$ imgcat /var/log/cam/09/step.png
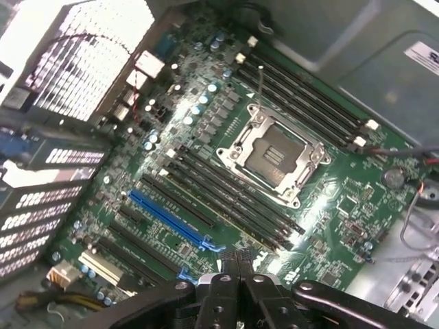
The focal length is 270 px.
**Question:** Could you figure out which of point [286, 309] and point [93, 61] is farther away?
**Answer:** point [93, 61]

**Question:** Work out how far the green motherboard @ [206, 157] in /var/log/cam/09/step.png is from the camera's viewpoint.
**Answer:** 28.4 cm

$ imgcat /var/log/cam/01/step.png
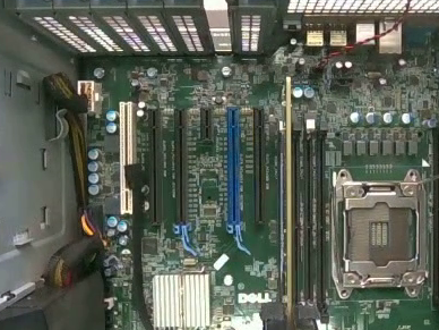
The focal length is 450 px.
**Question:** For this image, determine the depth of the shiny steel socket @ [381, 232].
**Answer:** 34.6 cm

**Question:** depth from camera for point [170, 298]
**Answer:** 35.1 cm

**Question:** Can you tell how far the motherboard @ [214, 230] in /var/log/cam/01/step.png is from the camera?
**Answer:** 35.7 cm

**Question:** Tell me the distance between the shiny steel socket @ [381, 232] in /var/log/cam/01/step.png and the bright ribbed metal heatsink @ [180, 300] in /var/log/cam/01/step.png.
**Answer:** 16.8 cm

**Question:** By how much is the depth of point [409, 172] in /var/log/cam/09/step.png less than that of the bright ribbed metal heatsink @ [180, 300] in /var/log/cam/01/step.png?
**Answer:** 7.3 cm

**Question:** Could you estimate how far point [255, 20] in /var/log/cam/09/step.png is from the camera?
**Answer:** 26.0 cm

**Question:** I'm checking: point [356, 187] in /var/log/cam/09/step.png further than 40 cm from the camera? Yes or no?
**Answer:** no

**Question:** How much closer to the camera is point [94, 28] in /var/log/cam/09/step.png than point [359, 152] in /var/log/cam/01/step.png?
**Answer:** 16.2 cm

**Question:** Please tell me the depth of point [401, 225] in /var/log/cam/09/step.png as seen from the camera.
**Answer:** 28.2 cm

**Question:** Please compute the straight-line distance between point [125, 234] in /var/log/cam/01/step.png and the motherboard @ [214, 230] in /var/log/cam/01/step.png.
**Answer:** 7.0 cm

